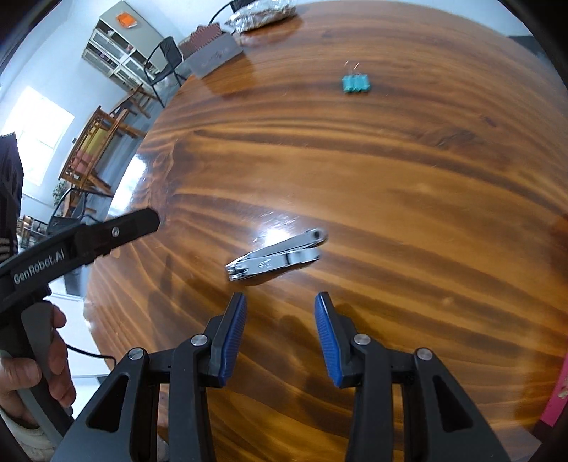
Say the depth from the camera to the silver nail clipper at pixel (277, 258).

14.9cm

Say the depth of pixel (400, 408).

9.5cm

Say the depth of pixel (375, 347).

7.2cm

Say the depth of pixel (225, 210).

19.0cm

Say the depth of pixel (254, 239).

17.0cm

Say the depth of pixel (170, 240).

21.0cm

